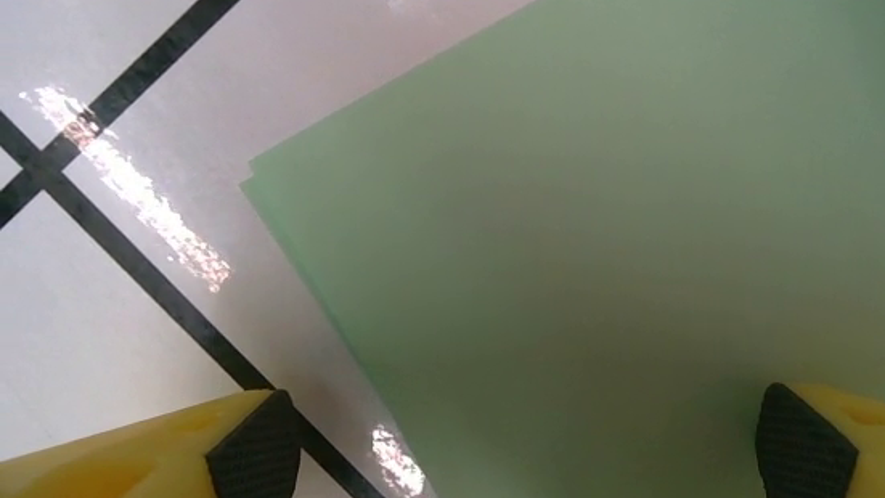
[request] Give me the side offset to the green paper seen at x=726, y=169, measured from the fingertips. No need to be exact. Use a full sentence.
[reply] I need to move sideways to line up with the green paper seen at x=726, y=169, and the move is 1 in right.
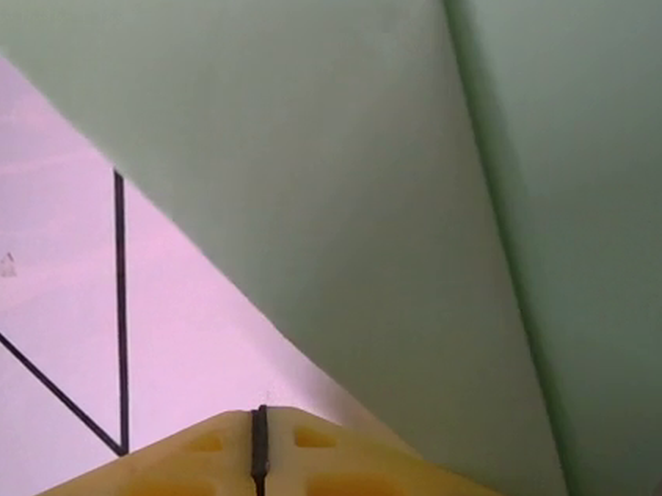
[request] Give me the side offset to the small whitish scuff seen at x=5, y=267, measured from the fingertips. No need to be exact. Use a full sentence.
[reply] I need to move sideways to line up with the small whitish scuff seen at x=5, y=267, and the move is 3 in left.
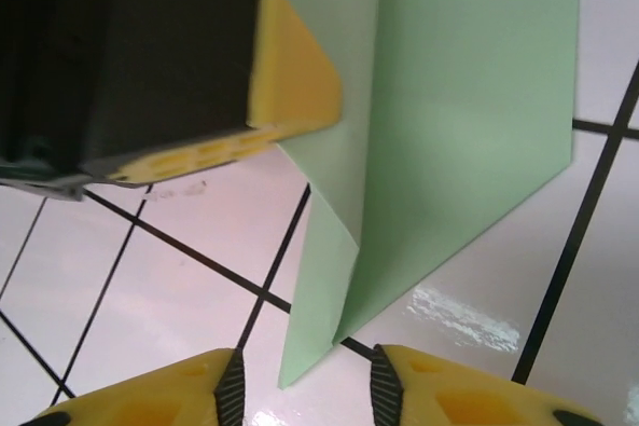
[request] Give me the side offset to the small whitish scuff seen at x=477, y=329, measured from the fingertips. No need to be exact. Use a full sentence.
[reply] I need to move sideways to line up with the small whitish scuff seen at x=477, y=329, and the move is 2 in right.
